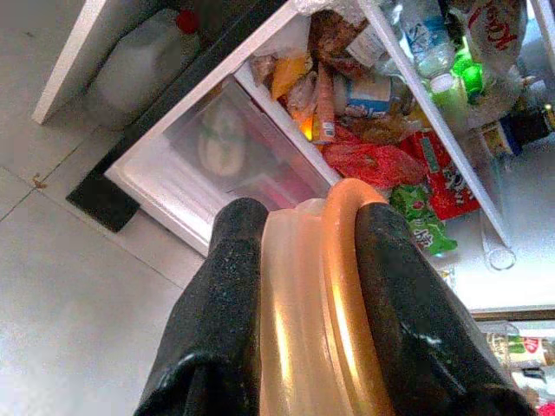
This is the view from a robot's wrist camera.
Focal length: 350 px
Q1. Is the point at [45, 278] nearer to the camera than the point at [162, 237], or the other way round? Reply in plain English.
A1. Going with the point at [45, 278].

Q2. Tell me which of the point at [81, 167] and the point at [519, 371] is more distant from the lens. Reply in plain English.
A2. The farther one is the point at [81, 167].

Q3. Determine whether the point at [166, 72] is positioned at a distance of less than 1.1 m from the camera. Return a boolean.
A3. true

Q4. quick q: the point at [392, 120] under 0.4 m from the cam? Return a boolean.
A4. false

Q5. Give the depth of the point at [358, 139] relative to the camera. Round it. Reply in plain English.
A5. Its depth is about 0.65 m.

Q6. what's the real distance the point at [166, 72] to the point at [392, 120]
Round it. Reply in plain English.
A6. ~0.42 m

